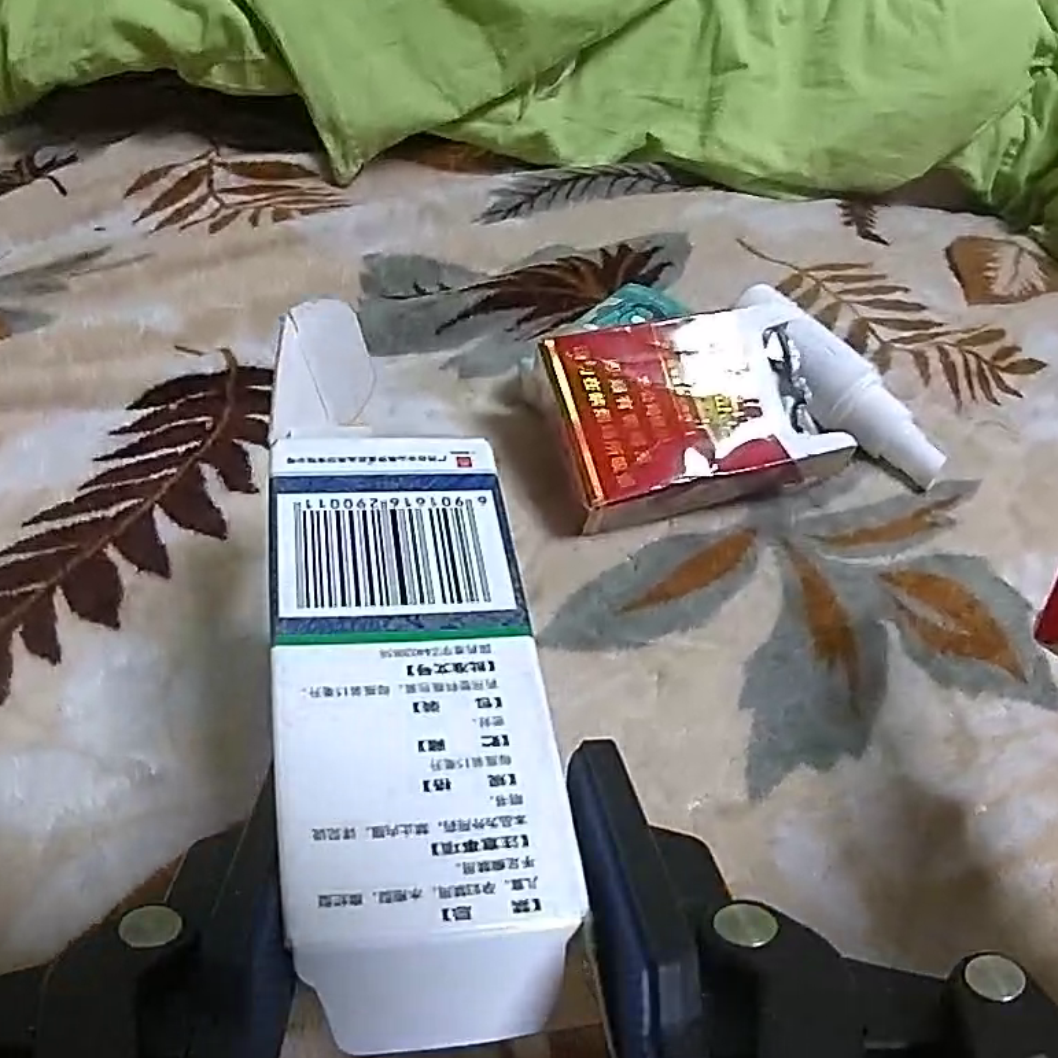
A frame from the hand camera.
With image x growing to the right, if the target is the barcode and the gripper is at the white spray bottle at pixel (843,387), is the error (target x minus gripper x) positive or negative?
Answer: negative
If the lens is focused on the red cigarette pack, should I tell the photographer to turn the focus nearer or farther to sharpen the barcode?
Answer: nearer
If you widened the canvas to add room next to the red cigarette pack on the side away from the barcode, which edge would you extend, right or left?
Answer: right
After a left-right mirror of this image, would the white spray bottle at pixel (843,387) sit in the right or left half?
Answer: left
